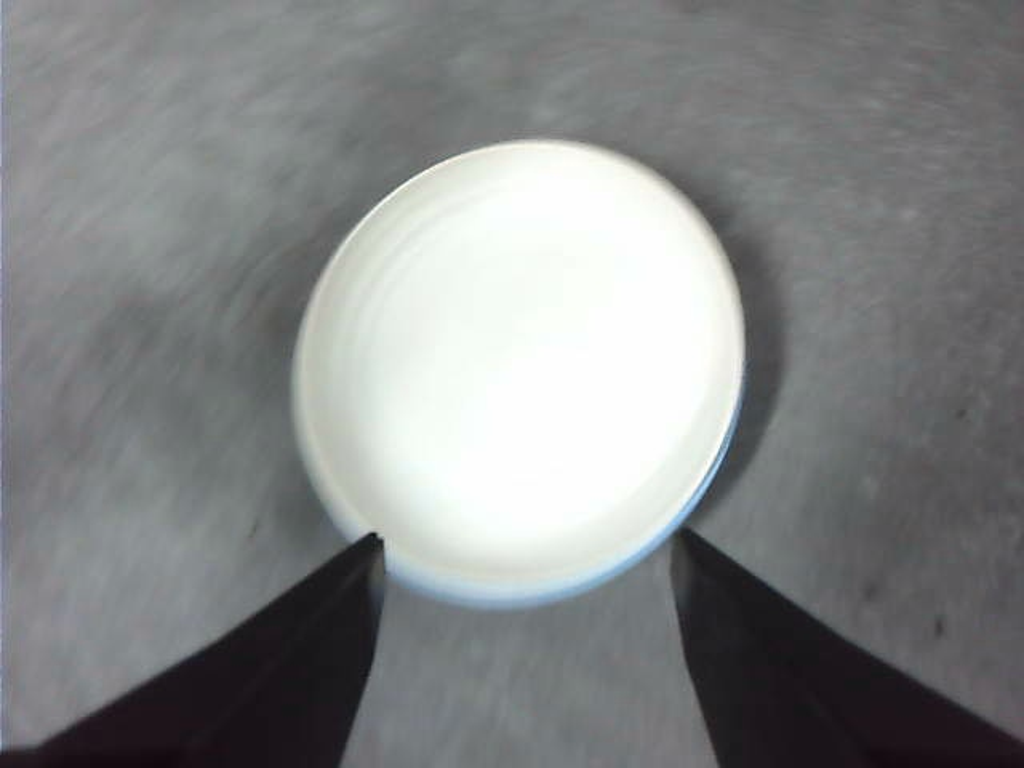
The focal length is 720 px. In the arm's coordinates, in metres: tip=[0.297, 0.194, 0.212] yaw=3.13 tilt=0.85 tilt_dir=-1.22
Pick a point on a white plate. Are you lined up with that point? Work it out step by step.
White plate: at (520, 352)
Spot straight below the gripper: (697, 633)
Offset right in the image ~ -0.068 m
Offset up in the image ~ 0.123 m
Image right, in the arm's axes = (cos(yaw), sin(yaw)) = (cos(3.13), sin(3.13)) = (-1.000, 0.012)
Image up, in the arm's axes = (-sin(yaw), cos(yaw)) = (-0.012, -1.000)
Move = offset right * image right + offset up * image up = -0.068 * (-1.000, 0.012) + 0.123 * (-0.012, -1.000) = (0.067, -0.124) m
Target = tip + move = (0.297, 0.194) + (0.067, -0.124) = (0.364, 0.070) m
Distance to move = sqrt(0.067**2 + (-0.124)**2) = 0.141 m
Lined up (within 0.02 m)? 0.141 >= 0.02, so no
